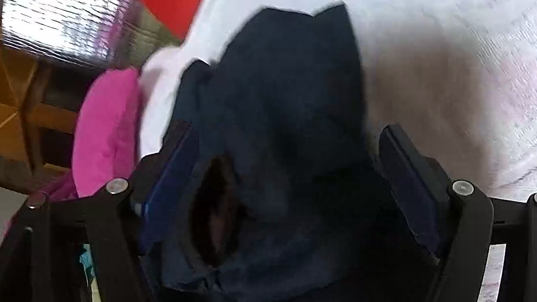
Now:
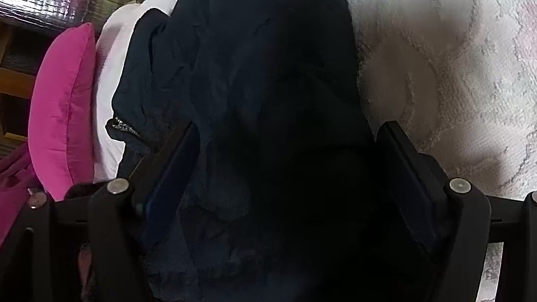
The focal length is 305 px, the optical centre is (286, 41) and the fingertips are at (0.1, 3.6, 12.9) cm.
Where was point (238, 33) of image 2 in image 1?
[271, 83]
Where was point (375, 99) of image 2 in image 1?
[375, 140]
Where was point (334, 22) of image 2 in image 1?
[348, 82]
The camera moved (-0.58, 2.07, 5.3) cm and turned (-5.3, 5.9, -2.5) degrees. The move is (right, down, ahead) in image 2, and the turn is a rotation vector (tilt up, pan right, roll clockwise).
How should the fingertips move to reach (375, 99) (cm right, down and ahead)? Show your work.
In image 1: (375, 140)
Lens distortion: too large to triangulate
Depth: about 14.1 cm
Right of the camera: about 4.3 cm
Down from the camera: about 2.8 cm
Offset = (right, down, depth) - fingertips = (4.3, 2.8, 14.1) - (0.1, 3.6, 12.9) = (4.2, -0.8, 1.2) cm
Between the fingers? maybe
